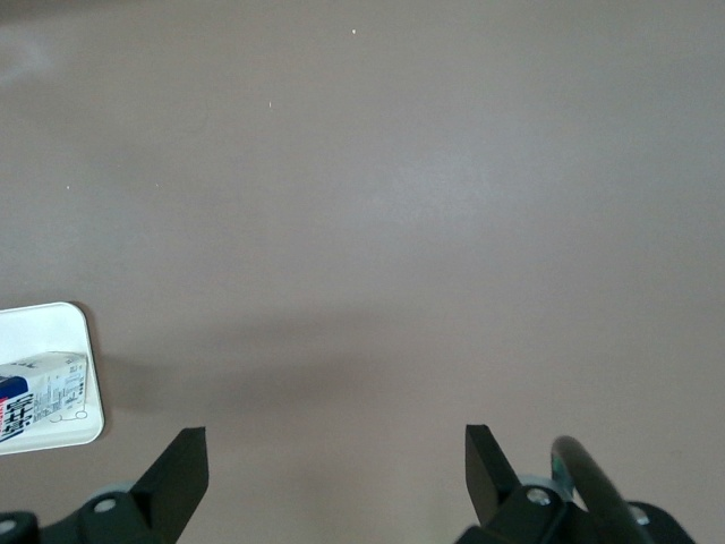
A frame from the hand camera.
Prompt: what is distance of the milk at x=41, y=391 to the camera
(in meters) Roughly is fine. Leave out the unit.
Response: 0.57

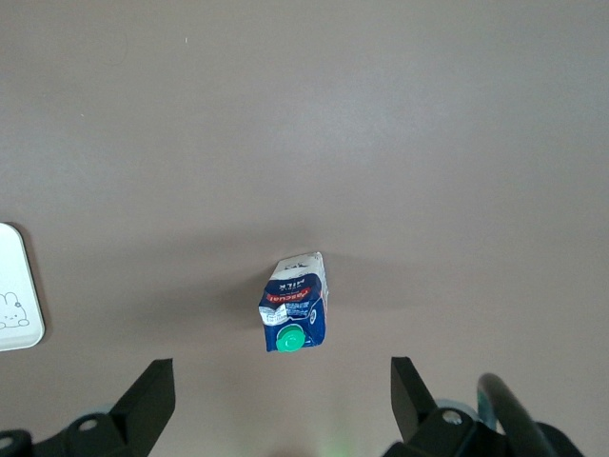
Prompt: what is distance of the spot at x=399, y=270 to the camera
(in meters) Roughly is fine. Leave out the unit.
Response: 0.63

